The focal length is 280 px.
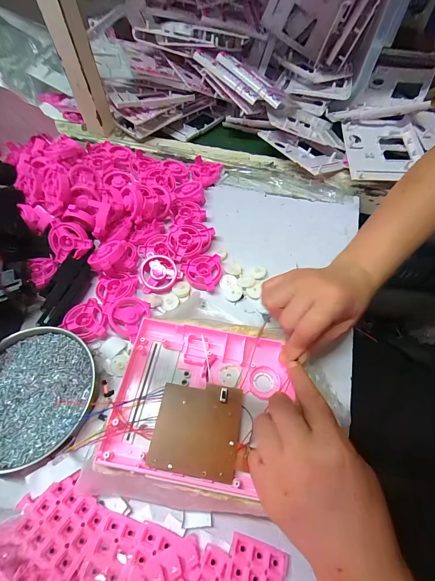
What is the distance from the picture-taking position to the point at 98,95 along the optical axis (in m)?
0.463

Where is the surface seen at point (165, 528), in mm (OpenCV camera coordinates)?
(-44, 200, 234)

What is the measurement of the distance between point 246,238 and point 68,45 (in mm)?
377

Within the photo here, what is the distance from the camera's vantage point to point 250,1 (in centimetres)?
55.7

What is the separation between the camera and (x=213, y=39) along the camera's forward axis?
484mm

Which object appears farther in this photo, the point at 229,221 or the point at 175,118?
the point at 175,118

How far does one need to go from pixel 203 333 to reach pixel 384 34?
0.581 metres

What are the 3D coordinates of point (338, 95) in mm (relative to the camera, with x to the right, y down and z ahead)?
(237, -381, 545)

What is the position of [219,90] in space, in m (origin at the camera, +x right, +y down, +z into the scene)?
(0.004, -0.351, 0.488)

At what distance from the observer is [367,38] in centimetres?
49.1

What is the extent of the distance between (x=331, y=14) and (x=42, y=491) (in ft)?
2.882

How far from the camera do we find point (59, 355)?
0.301 meters

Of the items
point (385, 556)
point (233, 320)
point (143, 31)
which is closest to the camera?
point (385, 556)

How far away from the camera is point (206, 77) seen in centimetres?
49.2

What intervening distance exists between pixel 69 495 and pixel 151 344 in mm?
143

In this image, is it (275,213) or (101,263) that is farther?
(275,213)

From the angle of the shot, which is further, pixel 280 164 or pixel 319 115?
pixel 319 115

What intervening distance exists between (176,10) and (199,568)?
825 mm

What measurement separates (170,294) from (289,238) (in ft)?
0.653

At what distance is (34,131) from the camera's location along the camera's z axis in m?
0.492

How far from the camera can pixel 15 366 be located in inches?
11.70

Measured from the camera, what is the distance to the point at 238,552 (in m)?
0.217

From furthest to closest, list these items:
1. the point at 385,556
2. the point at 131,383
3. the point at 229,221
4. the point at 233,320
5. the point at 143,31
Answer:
the point at 143,31, the point at 229,221, the point at 233,320, the point at 131,383, the point at 385,556
